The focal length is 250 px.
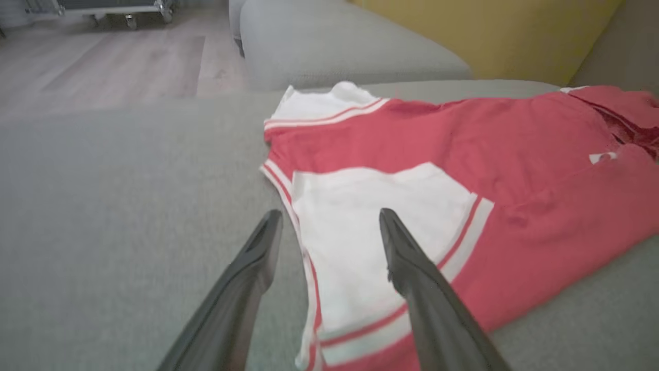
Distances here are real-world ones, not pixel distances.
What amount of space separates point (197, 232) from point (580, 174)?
0.35 m

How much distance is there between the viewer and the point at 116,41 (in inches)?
65.06

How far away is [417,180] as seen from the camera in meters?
0.21

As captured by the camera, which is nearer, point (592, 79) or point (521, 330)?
point (521, 330)

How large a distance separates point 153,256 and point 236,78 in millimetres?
1400

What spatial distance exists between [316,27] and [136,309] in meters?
0.79

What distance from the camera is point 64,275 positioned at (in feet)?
0.47

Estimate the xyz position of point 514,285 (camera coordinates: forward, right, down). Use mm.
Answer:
(155, 116, 56)

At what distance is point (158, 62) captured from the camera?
1.42 m

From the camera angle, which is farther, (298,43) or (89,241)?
(298,43)

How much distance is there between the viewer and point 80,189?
0.631 feet

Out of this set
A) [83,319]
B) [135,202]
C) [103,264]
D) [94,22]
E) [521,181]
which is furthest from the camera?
[94,22]

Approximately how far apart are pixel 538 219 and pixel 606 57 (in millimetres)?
853

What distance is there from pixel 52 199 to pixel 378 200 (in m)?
0.25

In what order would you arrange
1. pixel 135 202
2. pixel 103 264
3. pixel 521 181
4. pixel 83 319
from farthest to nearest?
1. pixel 521 181
2. pixel 135 202
3. pixel 103 264
4. pixel 83 319

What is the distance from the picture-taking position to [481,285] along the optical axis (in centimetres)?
15.2

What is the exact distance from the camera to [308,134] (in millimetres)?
245

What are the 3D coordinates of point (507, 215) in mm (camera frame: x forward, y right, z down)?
(189, 136, 14)

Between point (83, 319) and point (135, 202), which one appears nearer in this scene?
point (83, 319)

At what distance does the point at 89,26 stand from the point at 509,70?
292.6 cm

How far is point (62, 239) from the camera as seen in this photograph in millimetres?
160

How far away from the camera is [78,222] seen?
170mm

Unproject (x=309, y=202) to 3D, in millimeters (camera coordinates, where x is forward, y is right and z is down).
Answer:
(188, -15, 5)
